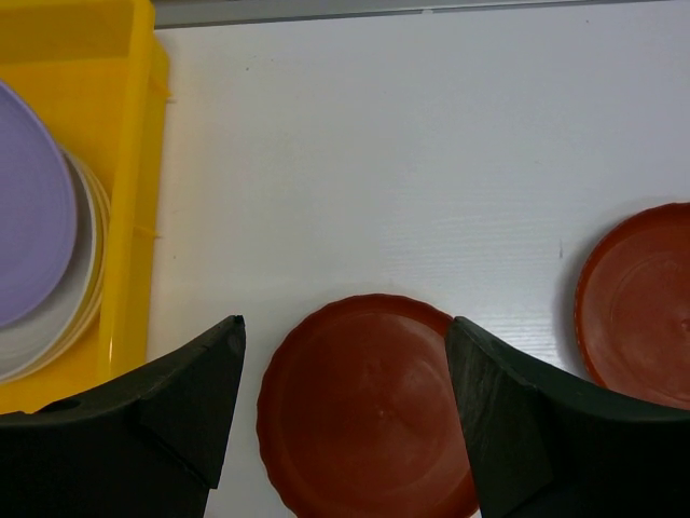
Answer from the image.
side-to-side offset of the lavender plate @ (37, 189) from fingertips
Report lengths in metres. left 0.216
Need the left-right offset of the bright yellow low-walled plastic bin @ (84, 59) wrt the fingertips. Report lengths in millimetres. left 239
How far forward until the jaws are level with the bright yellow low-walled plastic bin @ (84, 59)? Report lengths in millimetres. 312
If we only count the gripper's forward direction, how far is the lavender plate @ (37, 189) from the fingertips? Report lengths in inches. 6.0
